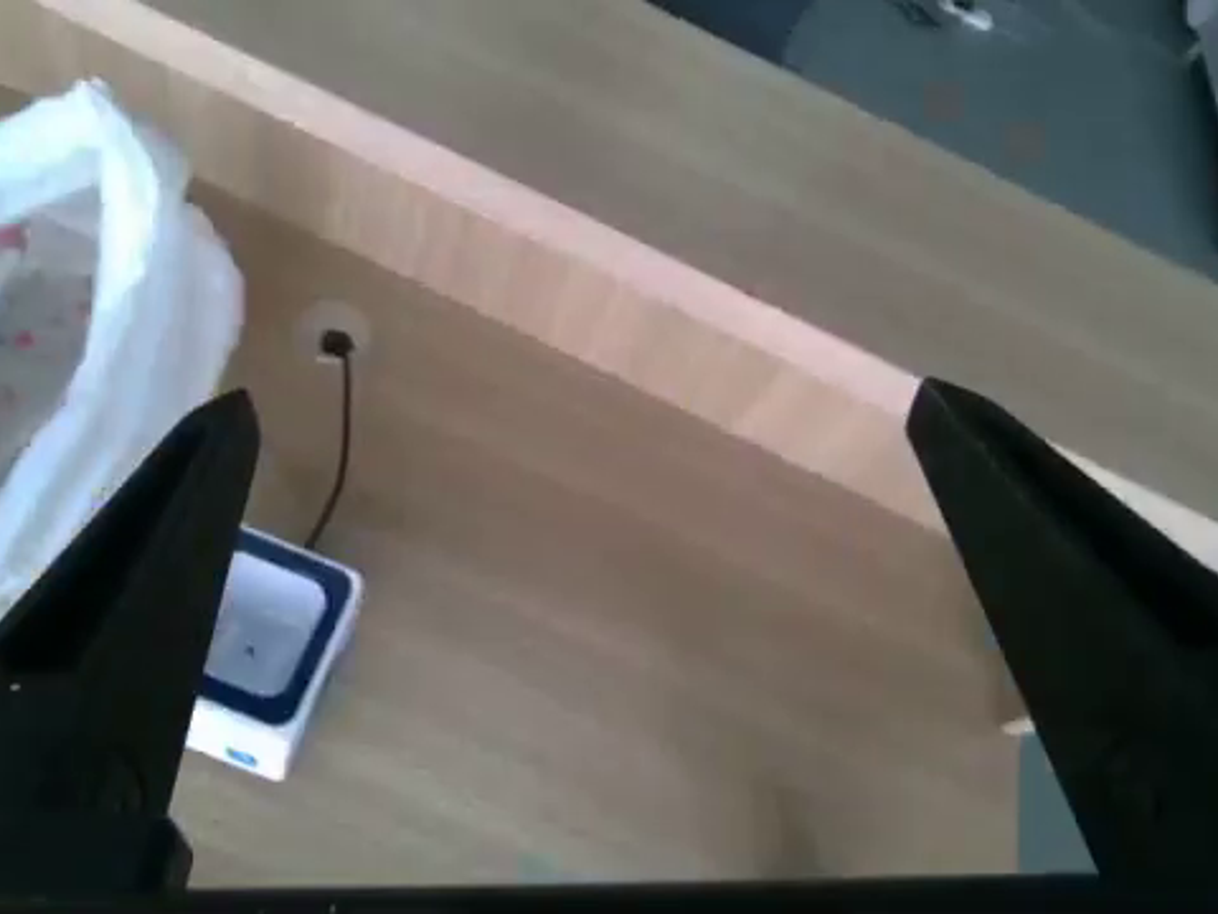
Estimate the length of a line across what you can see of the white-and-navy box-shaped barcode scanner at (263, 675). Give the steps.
Actual size ≈ 12.2 cm
Opposite edges: (234, 766), (305, 551)
Apparent size = √((305 - 234)² + (766 - 551)²) = 226 px
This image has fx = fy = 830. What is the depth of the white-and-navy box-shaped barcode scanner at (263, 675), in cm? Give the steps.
Distance = focal length · actual size / apparent size = 830 · 12.2 / 226 = 44.8 cm
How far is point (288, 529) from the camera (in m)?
0.534
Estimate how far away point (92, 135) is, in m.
0.417
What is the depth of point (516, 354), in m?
0.649
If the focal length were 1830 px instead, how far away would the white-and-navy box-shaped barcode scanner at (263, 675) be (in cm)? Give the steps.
Distance = focal length · actual size / apparent size = 1830 · 12.2 / 226 = 98.8 cm
